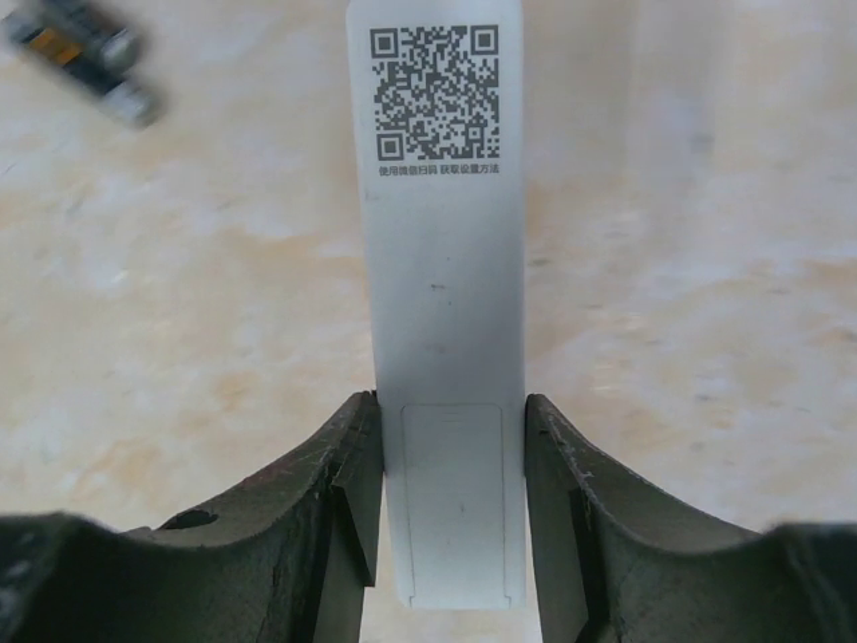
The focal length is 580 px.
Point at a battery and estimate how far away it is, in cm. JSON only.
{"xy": [123, 97], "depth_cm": 16.5}
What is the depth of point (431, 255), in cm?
12.4
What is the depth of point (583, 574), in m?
0.069
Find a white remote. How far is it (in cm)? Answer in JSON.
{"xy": [434, 47], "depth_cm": 11.1}
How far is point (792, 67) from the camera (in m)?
0.168
